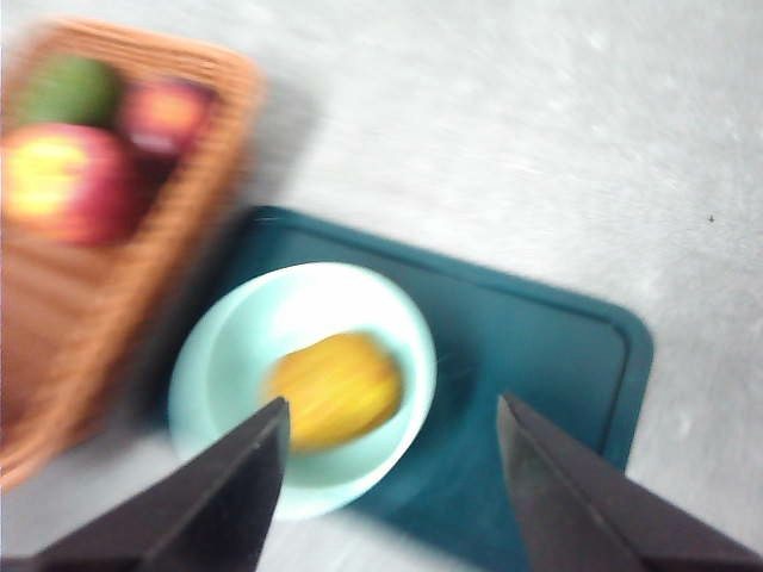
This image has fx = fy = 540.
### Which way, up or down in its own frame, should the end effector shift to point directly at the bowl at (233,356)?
down

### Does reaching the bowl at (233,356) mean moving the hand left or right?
left

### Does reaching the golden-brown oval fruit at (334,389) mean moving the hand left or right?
left

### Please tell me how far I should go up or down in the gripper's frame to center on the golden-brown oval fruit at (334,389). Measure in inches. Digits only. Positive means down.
2.7

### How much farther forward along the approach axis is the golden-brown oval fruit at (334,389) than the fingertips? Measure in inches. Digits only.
4.7

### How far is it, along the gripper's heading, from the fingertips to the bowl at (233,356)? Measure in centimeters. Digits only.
14.7

